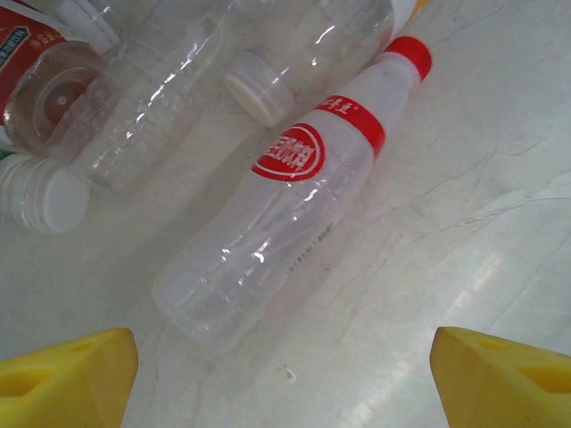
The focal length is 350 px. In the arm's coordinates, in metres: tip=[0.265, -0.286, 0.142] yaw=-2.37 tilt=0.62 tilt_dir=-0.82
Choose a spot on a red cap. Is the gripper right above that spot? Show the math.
Red cap: at (411, 57)
Spot straight below the gripper: (279, 305)
Offset right in the image ≈ 0.075 m
Offset up in the image ≈ 0.139 m
Image right, in the arm's axes = (cos(yaw), sin(yaw)) = (cos(-2.37), sin(-2.37)) = (-0.717, -0.697)
Image up, in the arm's axes = (-sin(yaw), cos(yaw)) = (0.697, -0.717)
Move = offset right × image right + offset up × image up = 0.075 × (-0.717, -0.697) + 0.139 × (0.697, -0.717) = (0.043, -0.152) m
New position = tip + move = (0.265, -0.286) + (0.043, -0.152) = (0.308, -0.438) m
Distance to move = √(0.043² + (-0.152)²) = 0.158 m
Lined up (within 0.02 m)? 0.158 ≥ 0.02, so no
